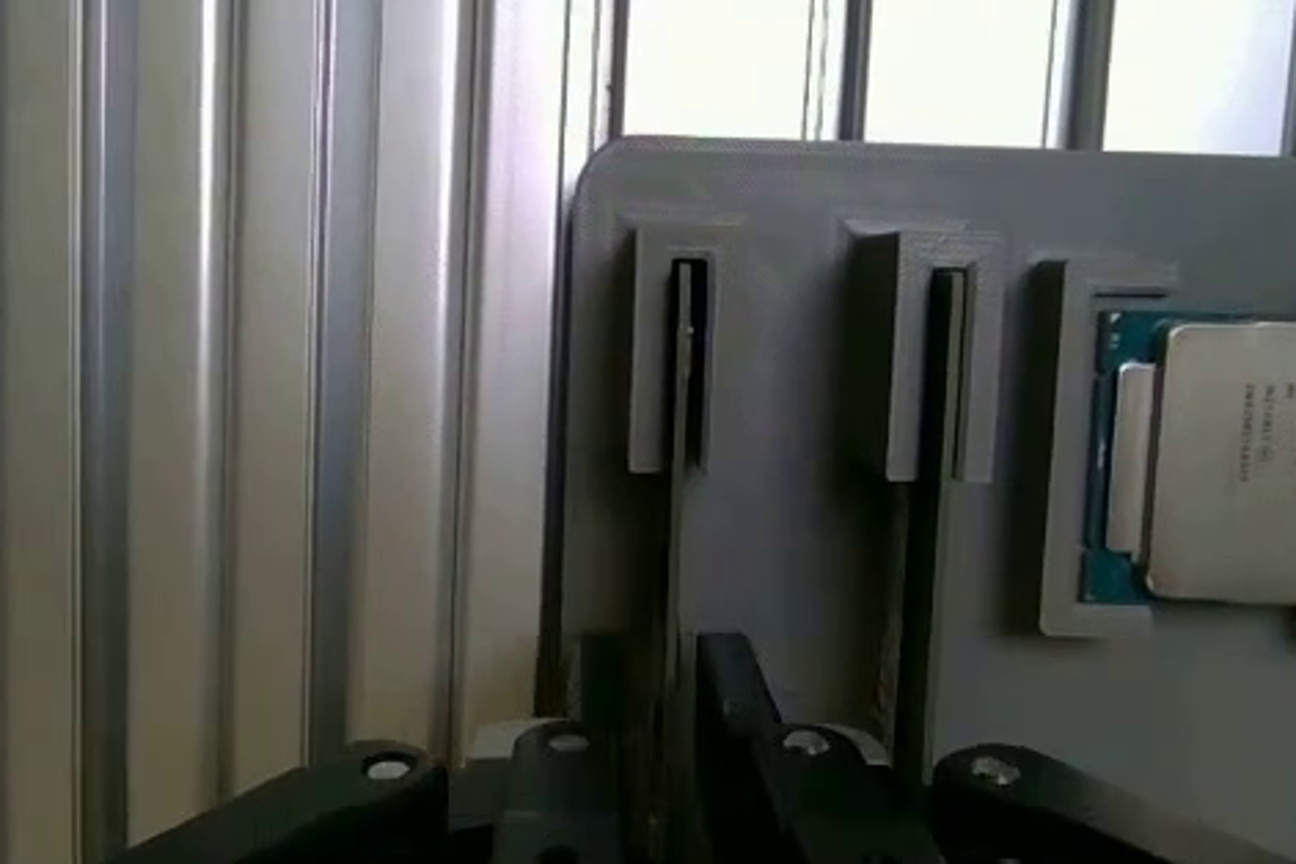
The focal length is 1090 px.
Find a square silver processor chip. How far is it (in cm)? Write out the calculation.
Position in the image: (1280, 414)
Edge pixels: (1269, 603), (1290, 323)
Span in the image = √((1290 − 1269)² + (603 − 323)²) = 281 px
Real span ≈ 4.2 cm
Depth = focal length × real span ÷ span in the image = 1090 × 4.2 ÷ 281 = 16.3 cm
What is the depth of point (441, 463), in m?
0.182
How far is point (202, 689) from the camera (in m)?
0.185
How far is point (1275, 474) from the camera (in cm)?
16.0
